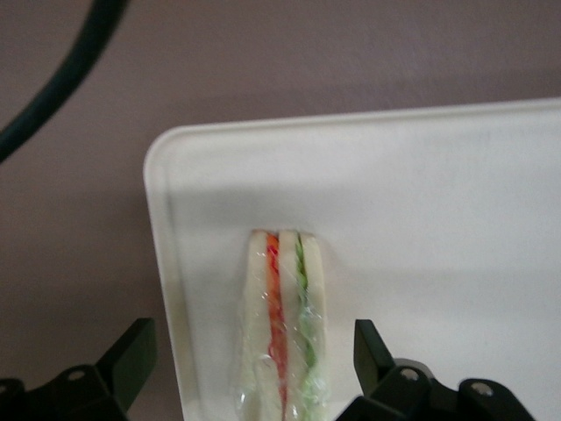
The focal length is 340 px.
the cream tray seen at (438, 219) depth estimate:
0.235 m
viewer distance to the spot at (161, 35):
0.225 m
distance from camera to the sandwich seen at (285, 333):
0.210 m
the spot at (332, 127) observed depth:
0.227 m
